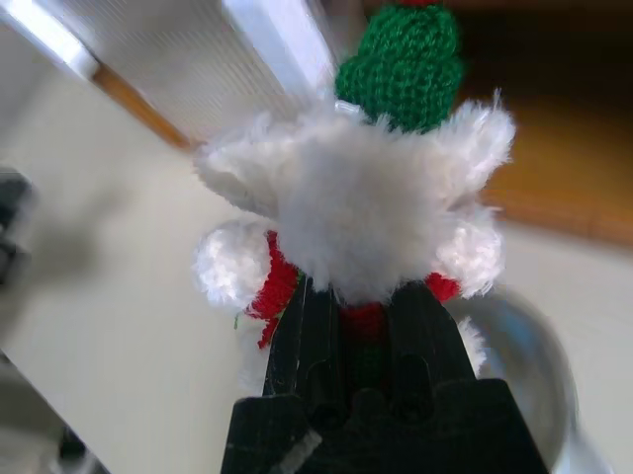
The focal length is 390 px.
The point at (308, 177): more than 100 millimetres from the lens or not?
No.
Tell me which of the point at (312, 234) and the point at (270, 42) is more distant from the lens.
The point at (270, 42).
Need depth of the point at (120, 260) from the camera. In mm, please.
361 millimetres.
